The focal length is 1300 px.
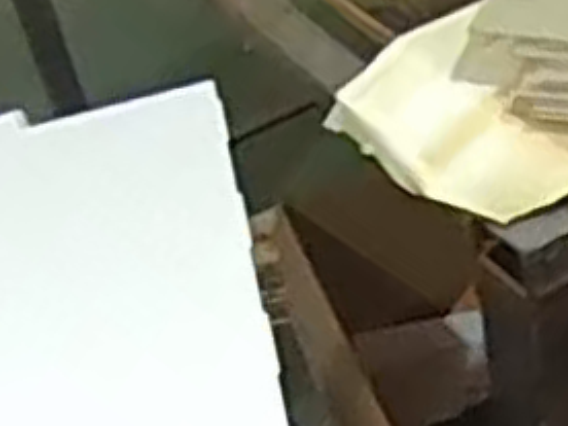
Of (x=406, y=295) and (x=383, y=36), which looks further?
(x=406, y=295)

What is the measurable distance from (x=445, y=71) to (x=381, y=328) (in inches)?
42.40

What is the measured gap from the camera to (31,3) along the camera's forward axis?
5.076 feet

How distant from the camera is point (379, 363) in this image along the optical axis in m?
1.782

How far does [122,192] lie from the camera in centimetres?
79.3

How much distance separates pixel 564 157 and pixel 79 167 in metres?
0.299

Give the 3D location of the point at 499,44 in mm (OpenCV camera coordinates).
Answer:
(117, -92, 703)

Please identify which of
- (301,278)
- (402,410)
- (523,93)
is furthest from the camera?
(402,410)

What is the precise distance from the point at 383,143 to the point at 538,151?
10.8 cm

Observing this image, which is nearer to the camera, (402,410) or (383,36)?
(383,36)

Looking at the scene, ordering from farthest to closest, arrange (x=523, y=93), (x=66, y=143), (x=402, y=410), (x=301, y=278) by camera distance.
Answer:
(x=402, y=410) > (x=301, y=278) > (x=66, y=143) > (x=523, y=93)

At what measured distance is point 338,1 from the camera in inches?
32.44

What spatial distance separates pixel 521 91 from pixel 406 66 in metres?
0.087

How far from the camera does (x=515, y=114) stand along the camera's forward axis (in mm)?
692

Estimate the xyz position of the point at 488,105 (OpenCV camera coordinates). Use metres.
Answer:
(0.114, -0.060, 0.716)

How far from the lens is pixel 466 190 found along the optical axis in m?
0.677

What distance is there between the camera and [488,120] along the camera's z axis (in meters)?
0.710

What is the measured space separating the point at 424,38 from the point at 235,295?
209mm

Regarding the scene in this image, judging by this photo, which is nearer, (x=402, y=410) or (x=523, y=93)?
(x=523, y=93)

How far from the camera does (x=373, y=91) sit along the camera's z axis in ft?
2.487

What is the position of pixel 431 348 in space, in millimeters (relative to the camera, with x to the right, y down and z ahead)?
(200, 184, 1746)

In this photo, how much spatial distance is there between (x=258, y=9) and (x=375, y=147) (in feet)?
0.511

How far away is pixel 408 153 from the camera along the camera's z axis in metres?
0.738
